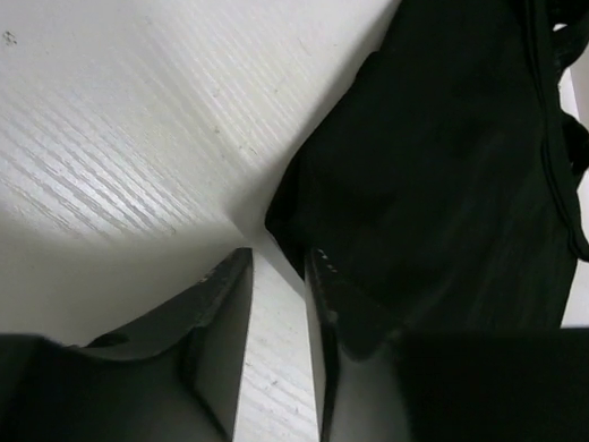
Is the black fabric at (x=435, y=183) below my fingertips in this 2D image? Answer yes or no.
no
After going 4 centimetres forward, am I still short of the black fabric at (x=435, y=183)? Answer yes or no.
yes
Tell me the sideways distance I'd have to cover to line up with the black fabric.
right 8.4 centimetres
